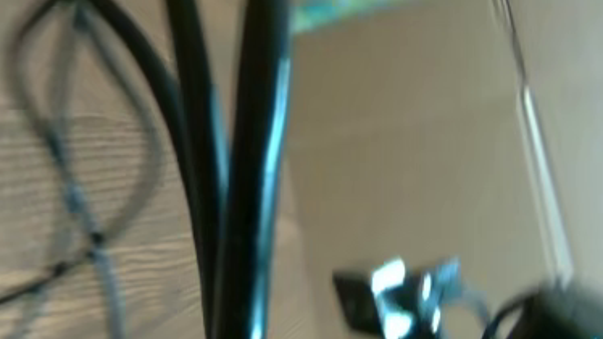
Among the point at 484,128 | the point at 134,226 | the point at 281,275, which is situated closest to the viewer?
the point at 134,226

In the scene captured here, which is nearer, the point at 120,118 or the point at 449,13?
the point at 120,118

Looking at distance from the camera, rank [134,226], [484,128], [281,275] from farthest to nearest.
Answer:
1. [484,128]
2. [281,275]
3. [134,226]

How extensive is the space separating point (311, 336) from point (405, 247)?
23.7 cm

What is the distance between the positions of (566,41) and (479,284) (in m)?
0.43

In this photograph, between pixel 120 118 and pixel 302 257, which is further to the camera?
pixel 302 257

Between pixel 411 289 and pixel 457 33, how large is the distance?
77.0cm

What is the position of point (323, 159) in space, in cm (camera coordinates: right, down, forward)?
(3.8, -1.9, 102.2)

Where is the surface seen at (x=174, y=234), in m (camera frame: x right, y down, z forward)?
(-0.138, 0.071, 0.555)

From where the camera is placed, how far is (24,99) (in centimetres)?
37.3

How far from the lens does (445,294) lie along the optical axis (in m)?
0.31

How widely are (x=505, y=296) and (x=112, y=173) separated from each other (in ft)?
2.41

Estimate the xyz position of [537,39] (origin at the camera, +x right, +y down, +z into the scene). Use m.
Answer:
(0.388, -0.215, 0.940)

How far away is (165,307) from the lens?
509 mm

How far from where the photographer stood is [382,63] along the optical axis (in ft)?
3.30

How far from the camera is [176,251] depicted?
55.2 cm

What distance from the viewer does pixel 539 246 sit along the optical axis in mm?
930

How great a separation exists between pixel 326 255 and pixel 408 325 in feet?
2.36

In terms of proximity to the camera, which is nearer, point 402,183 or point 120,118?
point 120,118

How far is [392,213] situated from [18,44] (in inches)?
29.07

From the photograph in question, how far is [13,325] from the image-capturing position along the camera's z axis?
32.2cm

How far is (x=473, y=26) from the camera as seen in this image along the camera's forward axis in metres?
0.97

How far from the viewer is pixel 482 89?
3.146ft
